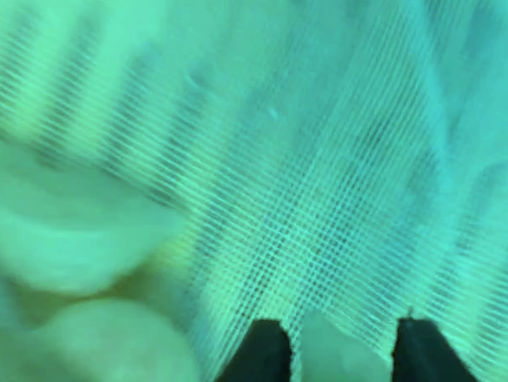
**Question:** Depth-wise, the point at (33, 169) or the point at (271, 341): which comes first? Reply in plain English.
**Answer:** Between the point at (33, 169) and the point at (271, 341), the one that comes first in depth is the point at (271, 341).

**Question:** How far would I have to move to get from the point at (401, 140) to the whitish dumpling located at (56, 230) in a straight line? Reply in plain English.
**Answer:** From the point at (401, 140) to the whitish dumpling located at (56, 230) it is 3.0 in.

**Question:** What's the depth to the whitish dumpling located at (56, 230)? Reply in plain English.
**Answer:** The range from the camera to the whitish dumpling located at (56, 230) is 6.6 in.

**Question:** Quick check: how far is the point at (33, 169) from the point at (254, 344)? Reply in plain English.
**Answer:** The straight-line distance between the point at (33, 169) and the point at (254, 344) is 3.2 in.

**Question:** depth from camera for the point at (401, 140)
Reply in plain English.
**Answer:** The estimated depth of the point at (401, 140) from the camera is 6.1 in.

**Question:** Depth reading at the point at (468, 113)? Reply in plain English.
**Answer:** The depth at the point at (468, 113) is 6.0 in.

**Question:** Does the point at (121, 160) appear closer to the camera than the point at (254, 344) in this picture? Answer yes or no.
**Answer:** No.

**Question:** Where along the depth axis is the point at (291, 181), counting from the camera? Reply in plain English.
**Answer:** The point at (291, 181) appears at a camera distance of 6.3 in.

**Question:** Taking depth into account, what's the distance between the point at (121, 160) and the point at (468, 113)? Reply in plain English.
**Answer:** The straight-line distance between the point at (121, 160) and the point at (468, 113) is 2.9 in.

